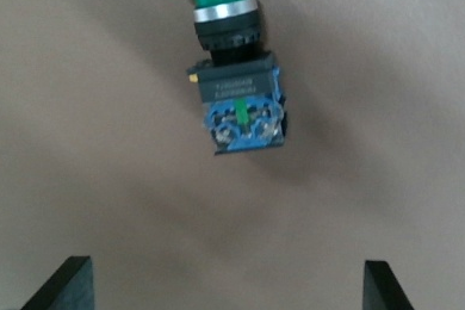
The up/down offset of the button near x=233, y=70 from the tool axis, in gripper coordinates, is 6.9 centimetres up.
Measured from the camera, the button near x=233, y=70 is 19.8 centimetres away.
